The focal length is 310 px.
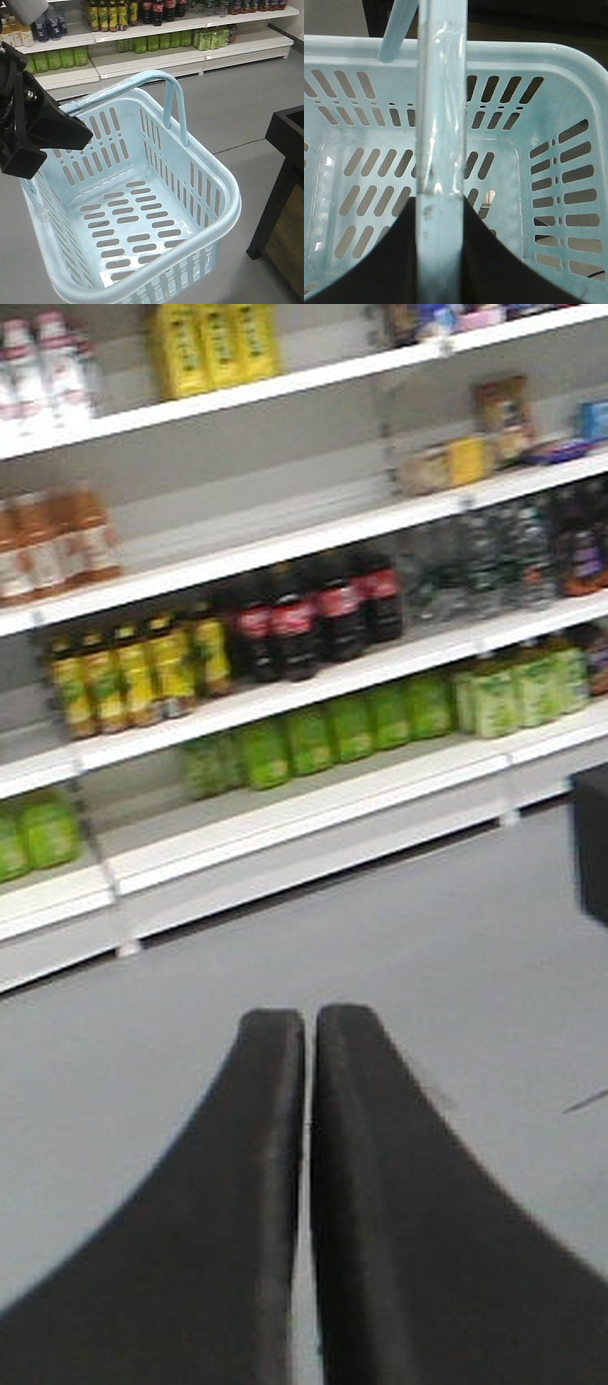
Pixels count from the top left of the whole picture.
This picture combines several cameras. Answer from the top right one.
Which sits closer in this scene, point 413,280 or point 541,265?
point 413,280

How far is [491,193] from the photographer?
345 millimetres

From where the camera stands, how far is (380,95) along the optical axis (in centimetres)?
26.7

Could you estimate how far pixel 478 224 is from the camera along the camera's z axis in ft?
0.306

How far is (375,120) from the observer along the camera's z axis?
1.077 ft

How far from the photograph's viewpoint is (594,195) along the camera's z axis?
0.755 ft

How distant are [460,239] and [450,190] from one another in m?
0.014

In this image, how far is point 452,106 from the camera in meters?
0.094

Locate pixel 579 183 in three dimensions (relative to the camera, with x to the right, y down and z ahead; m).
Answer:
(0.090, 0.023, 0.238)

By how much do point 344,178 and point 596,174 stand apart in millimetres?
239

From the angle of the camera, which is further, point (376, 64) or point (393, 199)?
point (393, 199)

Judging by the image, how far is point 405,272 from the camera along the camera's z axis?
0.229 feet

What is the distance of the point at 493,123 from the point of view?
340mm

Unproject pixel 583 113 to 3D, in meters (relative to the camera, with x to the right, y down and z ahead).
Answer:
(0.090, -0.027, 0.229)

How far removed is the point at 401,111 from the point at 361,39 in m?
0.099

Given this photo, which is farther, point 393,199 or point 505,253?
point 393,199

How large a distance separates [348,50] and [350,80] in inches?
1.30

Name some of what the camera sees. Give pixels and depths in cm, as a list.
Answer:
- handle (441,95): 9.2 cm
- slotted basket floor (367,183): 32.9 cm
